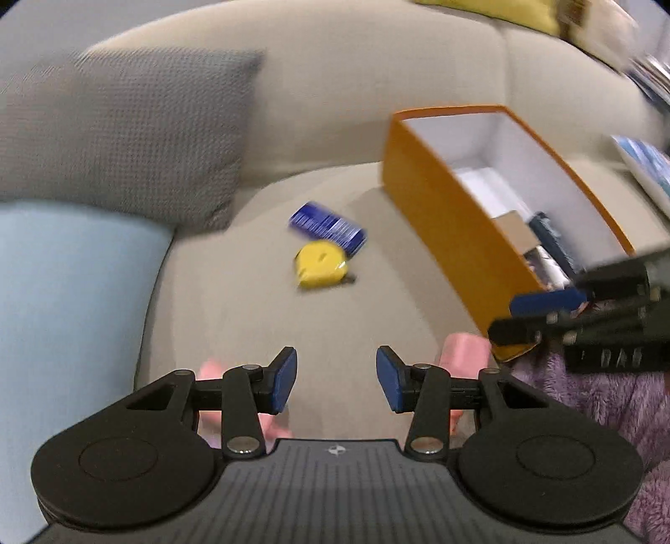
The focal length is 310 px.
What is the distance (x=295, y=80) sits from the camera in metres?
0.38

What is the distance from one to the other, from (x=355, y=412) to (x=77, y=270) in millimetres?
306

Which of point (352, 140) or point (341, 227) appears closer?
point (341, 227)

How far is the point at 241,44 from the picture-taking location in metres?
0.33

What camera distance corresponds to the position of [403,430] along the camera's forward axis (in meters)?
0.27

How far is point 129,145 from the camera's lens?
0.28 m

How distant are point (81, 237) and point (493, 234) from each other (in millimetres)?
413

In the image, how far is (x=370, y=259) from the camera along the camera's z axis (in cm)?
36.4

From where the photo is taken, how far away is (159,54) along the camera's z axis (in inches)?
10.55

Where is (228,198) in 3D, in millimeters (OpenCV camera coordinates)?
(-143, -102, 370)

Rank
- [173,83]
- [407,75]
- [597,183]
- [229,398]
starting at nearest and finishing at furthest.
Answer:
[229,398] → [173,83] → [407,75] → [597,183]

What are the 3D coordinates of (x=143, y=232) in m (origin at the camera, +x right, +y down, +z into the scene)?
(-0.232, -0.056, 0.312)

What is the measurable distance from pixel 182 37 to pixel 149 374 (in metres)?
0.45

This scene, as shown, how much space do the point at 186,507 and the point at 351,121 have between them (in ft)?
1.59

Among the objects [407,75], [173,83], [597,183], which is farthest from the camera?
[597,183]

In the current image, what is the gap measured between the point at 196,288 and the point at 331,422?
0.682 ft

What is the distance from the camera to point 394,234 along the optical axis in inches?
15.21

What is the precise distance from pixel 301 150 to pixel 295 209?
108 millimetres

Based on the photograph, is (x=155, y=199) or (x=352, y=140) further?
(x=352, y=140)

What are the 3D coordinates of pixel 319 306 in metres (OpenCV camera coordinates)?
(-0.021, 0.030, 0.329)

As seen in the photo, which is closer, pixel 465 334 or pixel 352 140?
pixel 465 334

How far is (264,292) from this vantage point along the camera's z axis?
0.33m

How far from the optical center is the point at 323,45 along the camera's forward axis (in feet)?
1.18
